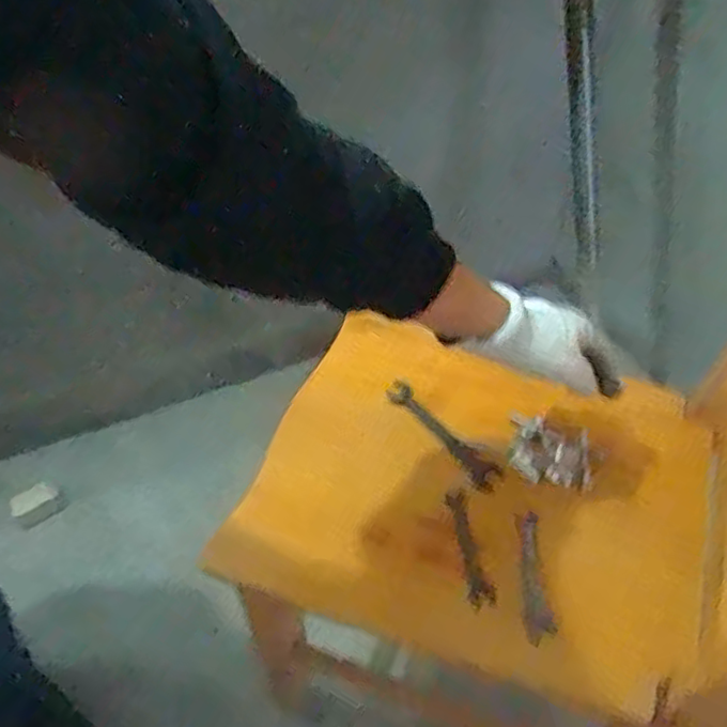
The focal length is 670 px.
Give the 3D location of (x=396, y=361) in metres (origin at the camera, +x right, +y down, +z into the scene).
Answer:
(0.033, -0.002, 0.687)

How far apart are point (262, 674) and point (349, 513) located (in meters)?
0.427

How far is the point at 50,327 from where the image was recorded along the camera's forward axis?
111.0 cm

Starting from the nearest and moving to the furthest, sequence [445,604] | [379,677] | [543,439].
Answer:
[445,604] < [543,439] < [379,677]

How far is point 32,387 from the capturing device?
110.5 cm

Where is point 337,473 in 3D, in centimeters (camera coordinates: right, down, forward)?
(-2.3, 9.8, 60.0)

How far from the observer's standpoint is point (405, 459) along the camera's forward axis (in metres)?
0.615

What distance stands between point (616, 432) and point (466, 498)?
166 mm

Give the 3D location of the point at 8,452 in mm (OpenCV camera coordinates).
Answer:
(-570, 143, 1079)

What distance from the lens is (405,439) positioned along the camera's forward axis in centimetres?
62.8

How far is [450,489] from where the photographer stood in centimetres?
59.6

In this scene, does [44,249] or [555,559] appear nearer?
[555,559]

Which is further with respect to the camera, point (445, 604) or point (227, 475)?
point (227, 475)

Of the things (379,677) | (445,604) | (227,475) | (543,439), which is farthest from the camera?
(227,475)

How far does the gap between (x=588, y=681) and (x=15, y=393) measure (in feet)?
3.176

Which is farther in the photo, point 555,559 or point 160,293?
point 160,293

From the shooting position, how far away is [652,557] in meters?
0.546

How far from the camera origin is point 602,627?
0.515 metres

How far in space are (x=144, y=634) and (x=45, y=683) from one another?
0.127 m

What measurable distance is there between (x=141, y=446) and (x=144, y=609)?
10.56 inches

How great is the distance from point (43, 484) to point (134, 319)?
30.0cm

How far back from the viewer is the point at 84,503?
41.37 inches

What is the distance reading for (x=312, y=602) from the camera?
21.00 inches
